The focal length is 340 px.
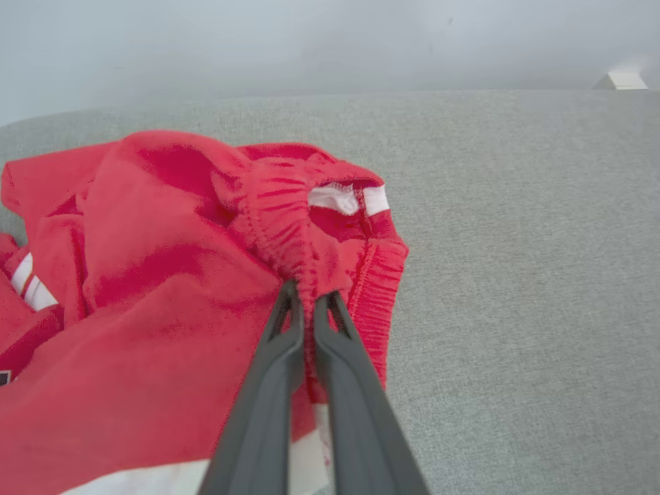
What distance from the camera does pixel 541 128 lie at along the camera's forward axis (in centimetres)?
31.8

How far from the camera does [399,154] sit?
0.270 metres

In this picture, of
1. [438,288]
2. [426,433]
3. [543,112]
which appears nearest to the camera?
[426,433]

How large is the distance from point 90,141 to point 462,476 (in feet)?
1.077

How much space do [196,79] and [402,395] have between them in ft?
1.596

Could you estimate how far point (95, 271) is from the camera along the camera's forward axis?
146mm

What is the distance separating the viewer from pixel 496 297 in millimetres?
228

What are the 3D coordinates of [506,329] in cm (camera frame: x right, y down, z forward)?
(10.9, 5.1, 22.1)

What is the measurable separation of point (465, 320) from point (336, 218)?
0.332 ft

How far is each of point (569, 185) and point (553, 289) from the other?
10.2 centimetres

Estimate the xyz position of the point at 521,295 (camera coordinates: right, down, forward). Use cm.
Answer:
(12.4, 3.2, 23.2)

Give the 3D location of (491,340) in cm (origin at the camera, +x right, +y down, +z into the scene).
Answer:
(9.8, 5.7, 21.6)

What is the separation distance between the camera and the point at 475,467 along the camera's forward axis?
0.188 metres

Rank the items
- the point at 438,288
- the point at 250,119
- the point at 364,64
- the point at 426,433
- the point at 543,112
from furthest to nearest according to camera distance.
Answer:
1. the point at 364,64
2. the point at 543,112
3. the point at 250,119
4. the point at 438,288
5. the point at 426,433

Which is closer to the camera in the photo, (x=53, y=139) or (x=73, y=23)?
(x=53, y=139)

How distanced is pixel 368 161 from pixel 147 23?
34.1cm

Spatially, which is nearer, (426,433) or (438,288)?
(426,433)

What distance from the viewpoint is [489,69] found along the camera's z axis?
590 mm

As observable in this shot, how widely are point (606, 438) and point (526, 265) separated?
0.363 feet

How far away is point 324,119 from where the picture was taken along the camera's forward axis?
10.97 inches

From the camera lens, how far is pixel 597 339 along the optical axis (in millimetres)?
231

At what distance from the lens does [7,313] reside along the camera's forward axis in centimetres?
15.3

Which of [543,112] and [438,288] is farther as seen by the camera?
[543,112]
